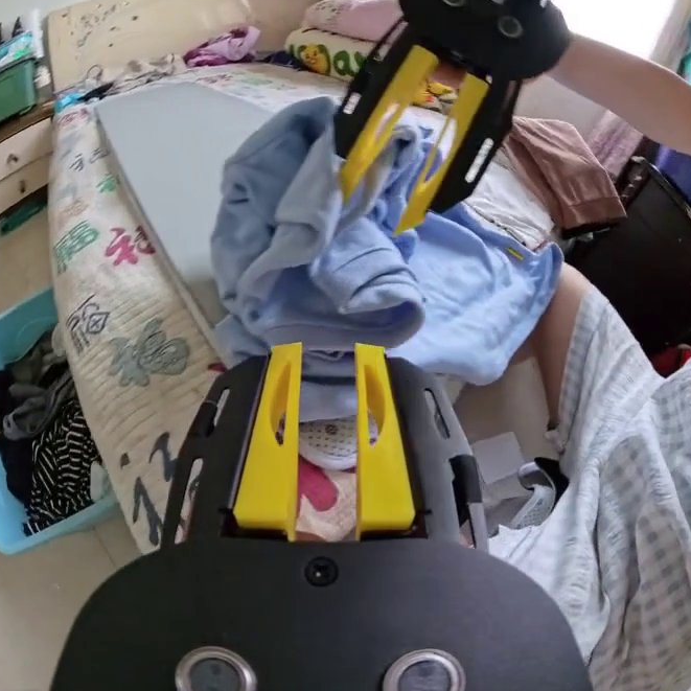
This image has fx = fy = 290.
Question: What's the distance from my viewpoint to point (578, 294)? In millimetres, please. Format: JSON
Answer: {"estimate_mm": 360}

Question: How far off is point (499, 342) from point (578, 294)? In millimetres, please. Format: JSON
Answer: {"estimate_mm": 184}

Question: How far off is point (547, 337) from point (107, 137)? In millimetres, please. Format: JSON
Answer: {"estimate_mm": 996}

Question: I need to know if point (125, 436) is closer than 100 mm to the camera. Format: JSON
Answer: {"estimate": false}

